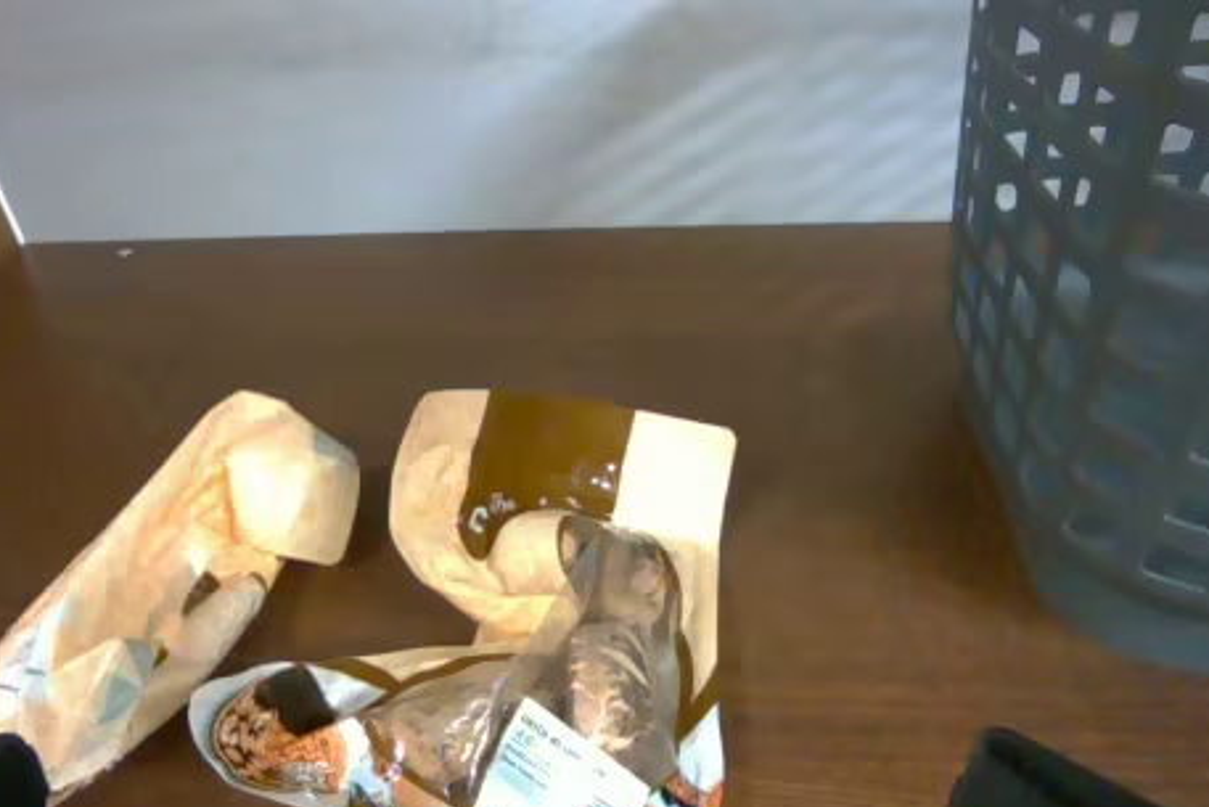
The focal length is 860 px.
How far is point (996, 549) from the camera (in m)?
0.328
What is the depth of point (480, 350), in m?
0.486
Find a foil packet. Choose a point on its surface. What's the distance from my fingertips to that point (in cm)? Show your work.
Where the fingertips would meet: at (523, 782), depth: about 9.5 cm
Foil packet: at (207, 506), depth: about 33.6 cm
Forward = object depth - fingertip depth = 33.6 - 9.5 = 24.1 cm
Right of the fingertips: about -12.6 cm
Down from the fingertips: about -2.3 cm
Straight-line distance = sqrt(forward^2 + right^2 + down^2) = sqrt(24.1^2 + (-12.6)^2 + (-2.3)^2) = 27.3 cm
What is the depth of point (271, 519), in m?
0.332
